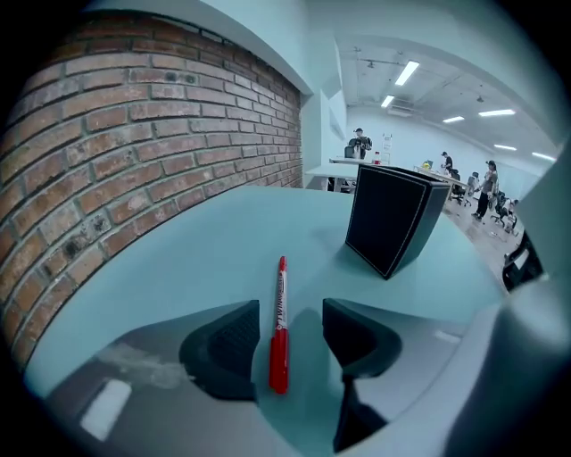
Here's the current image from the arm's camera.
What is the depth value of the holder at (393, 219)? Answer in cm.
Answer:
approx. 11.6 cm
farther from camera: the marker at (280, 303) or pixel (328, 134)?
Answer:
pixel (328, 134)
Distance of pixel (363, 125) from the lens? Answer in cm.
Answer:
approx. 362.6 cm
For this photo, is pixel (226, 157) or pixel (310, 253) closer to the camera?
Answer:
pixel (310, 253)
